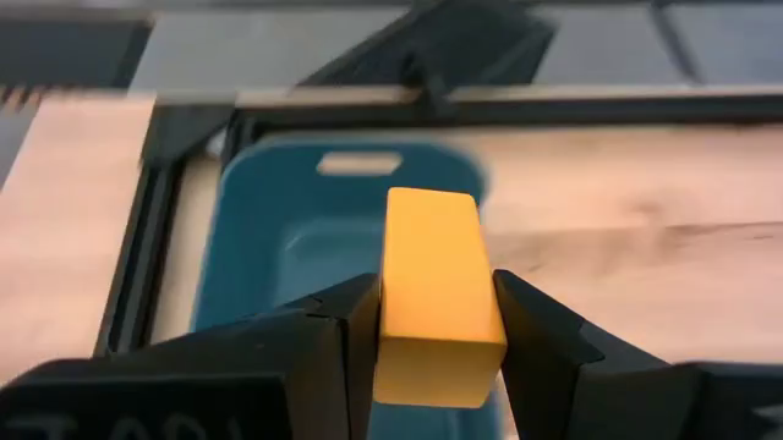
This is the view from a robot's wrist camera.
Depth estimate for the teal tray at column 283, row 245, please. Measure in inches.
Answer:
About 10.6 inches from the camera.
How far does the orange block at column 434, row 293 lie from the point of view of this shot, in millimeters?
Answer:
The camera is 97 millimeters from the orange block at column 434, row 293.
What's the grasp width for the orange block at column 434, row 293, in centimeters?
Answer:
I'd estimate 2.7 centimeters.
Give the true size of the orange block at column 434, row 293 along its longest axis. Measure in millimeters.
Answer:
63 millimeters end to end.
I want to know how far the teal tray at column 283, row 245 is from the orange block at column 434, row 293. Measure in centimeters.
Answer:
Straight line: 19.4 centimeters.
